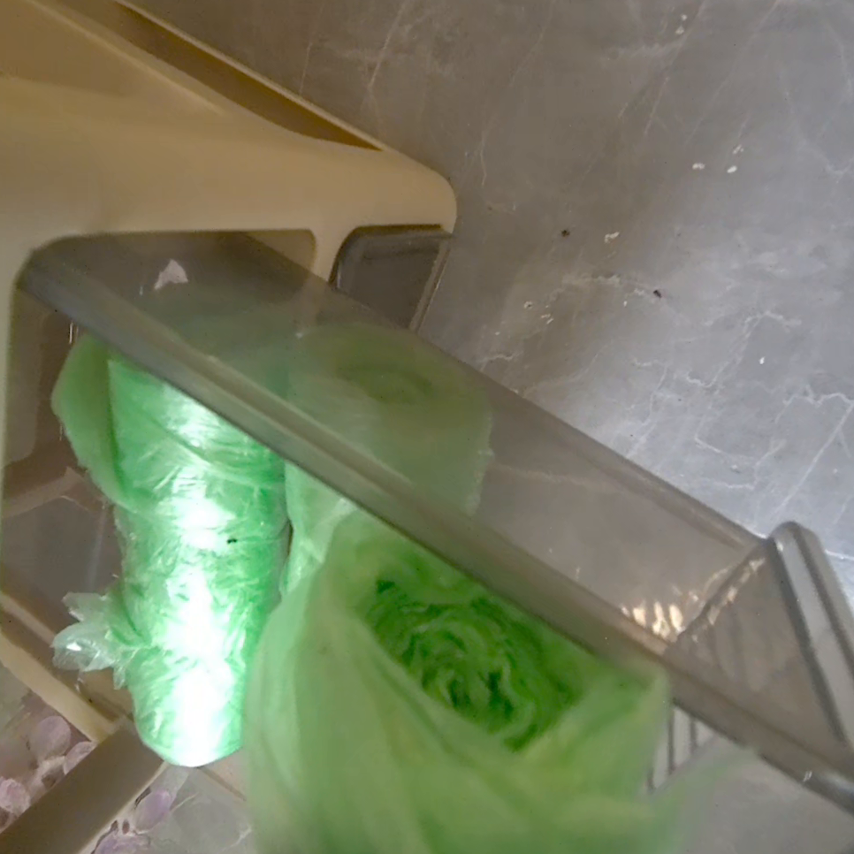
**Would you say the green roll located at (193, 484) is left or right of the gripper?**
left

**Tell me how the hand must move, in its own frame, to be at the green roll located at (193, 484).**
left: 4.6 cm, then up: 3.0 cm, then forward: 4.0 cm

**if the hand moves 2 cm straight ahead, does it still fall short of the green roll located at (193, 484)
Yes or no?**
yes

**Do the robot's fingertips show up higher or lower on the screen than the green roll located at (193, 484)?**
lower

